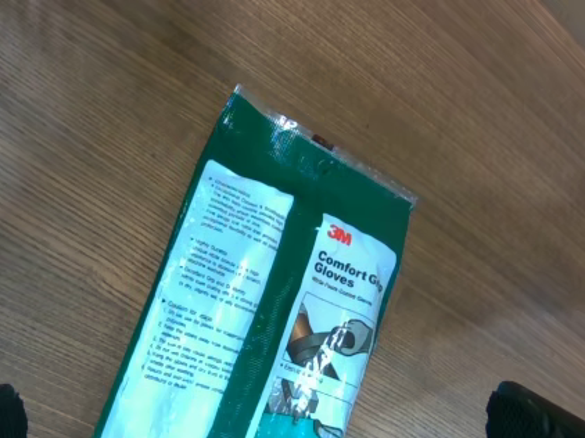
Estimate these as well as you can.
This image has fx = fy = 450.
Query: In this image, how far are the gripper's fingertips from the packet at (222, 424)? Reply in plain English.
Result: From the fingertips, the distance to the packet comes to 5.4 inches.
